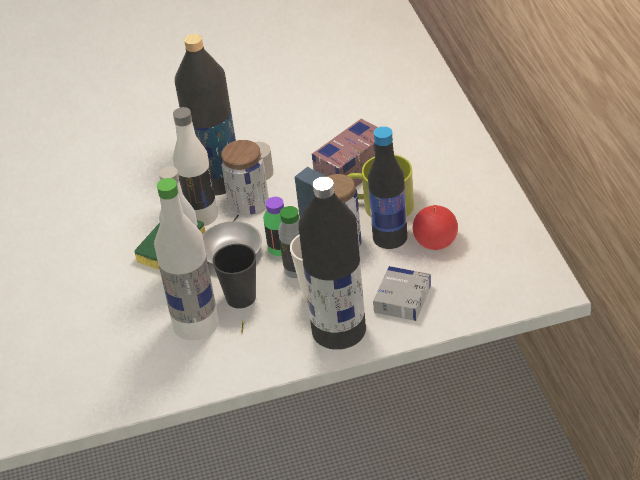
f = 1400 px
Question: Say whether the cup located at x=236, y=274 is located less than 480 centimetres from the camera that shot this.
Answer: Yes

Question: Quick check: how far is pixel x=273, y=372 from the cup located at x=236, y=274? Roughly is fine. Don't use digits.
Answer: Seventeen centimetres

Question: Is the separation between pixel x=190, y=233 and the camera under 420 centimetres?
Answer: Yes

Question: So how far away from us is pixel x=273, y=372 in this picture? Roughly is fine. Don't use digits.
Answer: Two hundred twenty centimetres

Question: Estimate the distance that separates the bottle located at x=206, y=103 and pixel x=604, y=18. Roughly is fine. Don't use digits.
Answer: Sixty-eight centimetres

